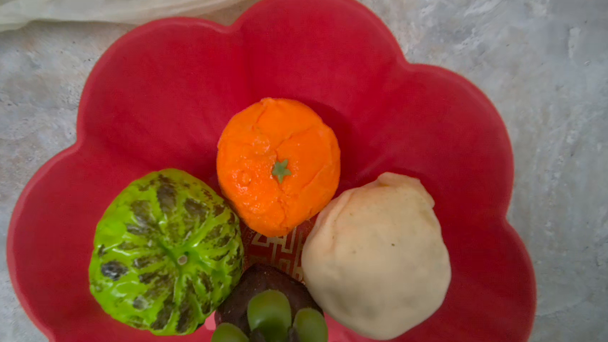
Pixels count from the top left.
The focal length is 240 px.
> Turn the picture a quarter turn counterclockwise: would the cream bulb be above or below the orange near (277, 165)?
above
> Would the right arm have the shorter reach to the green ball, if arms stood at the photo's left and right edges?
no
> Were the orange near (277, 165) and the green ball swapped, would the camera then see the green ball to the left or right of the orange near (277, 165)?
right
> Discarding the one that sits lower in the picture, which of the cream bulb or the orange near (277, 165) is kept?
the orange
